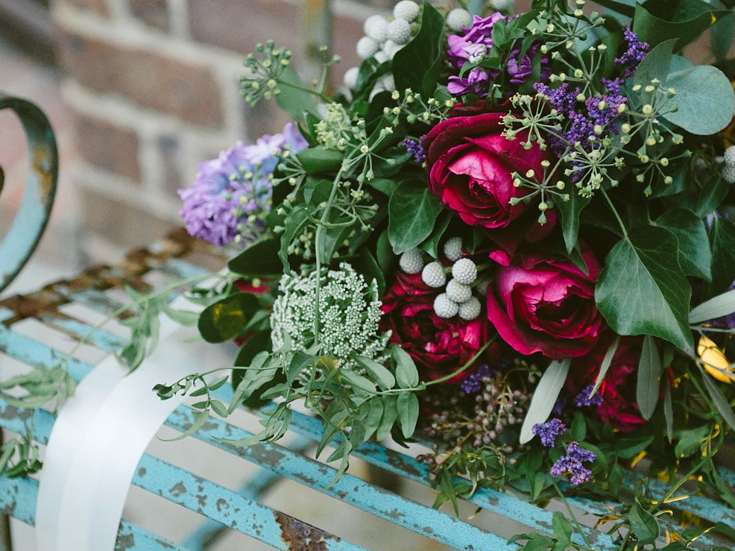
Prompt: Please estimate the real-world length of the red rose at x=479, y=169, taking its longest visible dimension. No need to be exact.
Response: 8 centimetres.

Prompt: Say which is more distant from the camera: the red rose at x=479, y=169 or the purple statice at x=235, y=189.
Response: The purple statice.

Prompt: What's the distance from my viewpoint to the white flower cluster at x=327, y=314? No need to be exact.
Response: 77 centimetres.

